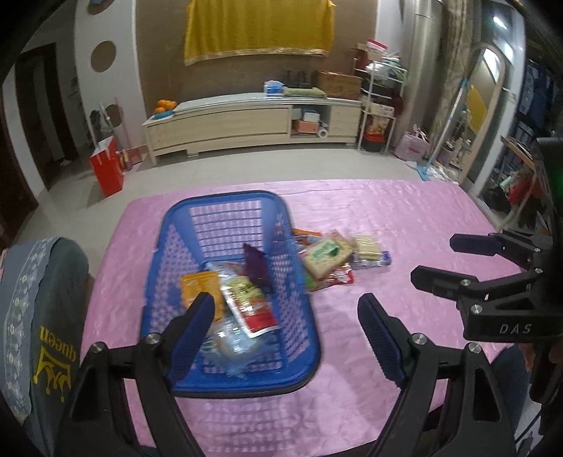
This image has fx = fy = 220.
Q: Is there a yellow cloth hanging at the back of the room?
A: Yes, a yellow cloth hangs at the top of the back wall.
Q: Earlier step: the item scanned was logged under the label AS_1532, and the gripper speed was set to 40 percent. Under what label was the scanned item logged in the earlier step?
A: AS_1532
Q: How far is the bench at pixel (405, 218) from the purple sachet at pixel (255, 262)?
A: Best guess: 371 millimeters.
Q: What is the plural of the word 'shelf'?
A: Shelves
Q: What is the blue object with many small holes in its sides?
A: It is a plastic basket.
Q: Give me the range from the camera to the purple sachet at pixel (255, 262).
A: I'd estimate 335 millimeters.
Q: I want to know how far the orange packet at pixel (197, 281) is from the camera.
A: I'd estimate 277 millimeters.
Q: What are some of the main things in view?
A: Blue basket, snack packets, pink tablecloth, low cabinet, black gripper
Q: how far away is the pale biscuit pack at pixel (366, 246) from the camera in this shot
A: Depth: 364 millimeters.
